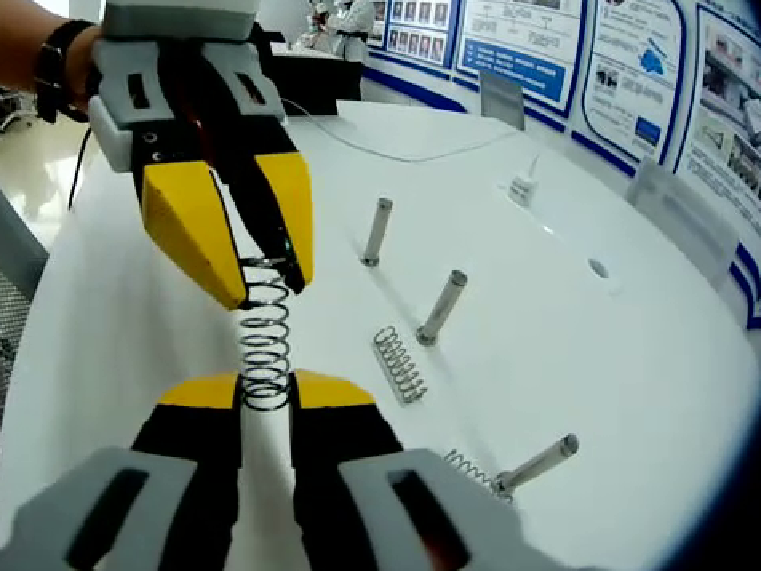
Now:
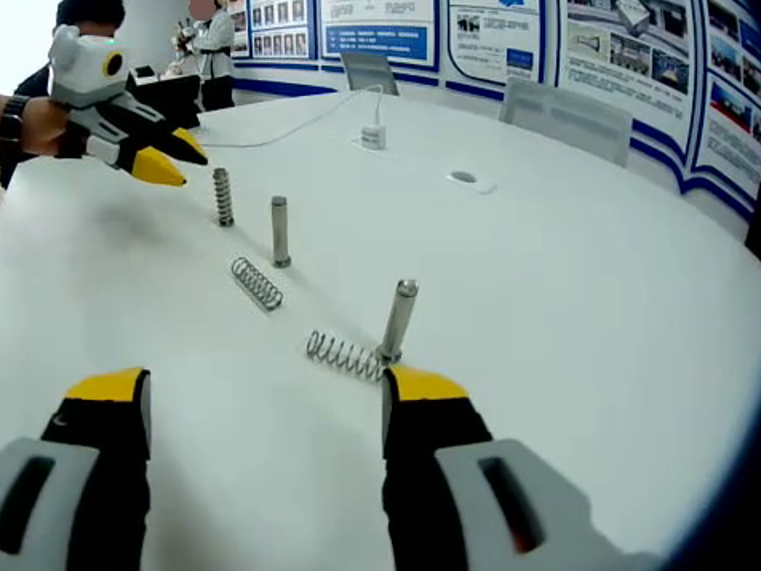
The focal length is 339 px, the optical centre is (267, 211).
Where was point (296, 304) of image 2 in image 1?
[434, 400]
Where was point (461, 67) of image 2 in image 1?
[590, 121]
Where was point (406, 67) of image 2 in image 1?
[538, 105]
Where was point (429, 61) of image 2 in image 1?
[561, 105]
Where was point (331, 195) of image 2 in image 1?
[481, 255]
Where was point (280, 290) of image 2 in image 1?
[423, 379]
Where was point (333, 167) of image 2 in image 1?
[481, 215]
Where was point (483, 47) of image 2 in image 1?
[616, 107]
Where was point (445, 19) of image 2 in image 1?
[585, 66]
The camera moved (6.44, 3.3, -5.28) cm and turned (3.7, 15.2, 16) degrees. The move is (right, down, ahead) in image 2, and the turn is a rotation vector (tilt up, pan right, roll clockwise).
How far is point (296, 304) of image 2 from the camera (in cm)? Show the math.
In image 1: (434, 400)
Lens distortion: too large to triangulate
Estimated depth ≈ 23.2 cm
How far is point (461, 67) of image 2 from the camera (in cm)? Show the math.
In image 1: (590, 121)
Lens distortion: too large to triangulate
Estimated depth ≈ 179.4 cm
